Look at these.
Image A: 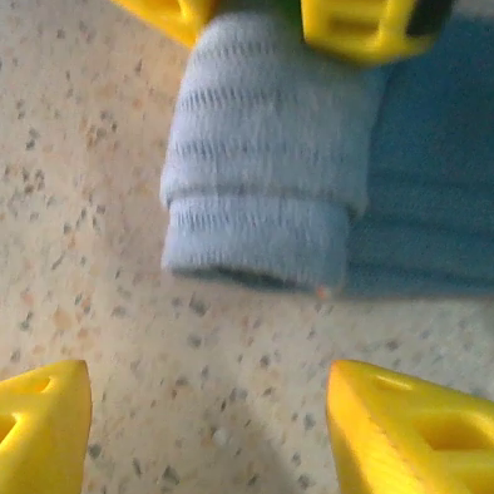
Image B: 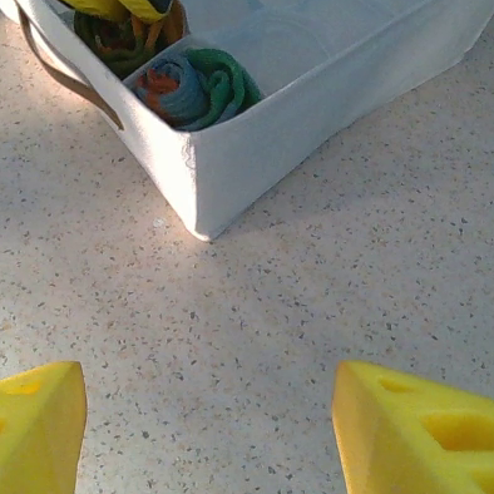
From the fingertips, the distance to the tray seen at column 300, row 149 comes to 26.9 cm.
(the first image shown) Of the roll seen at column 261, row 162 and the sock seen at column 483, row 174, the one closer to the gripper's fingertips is the roll.
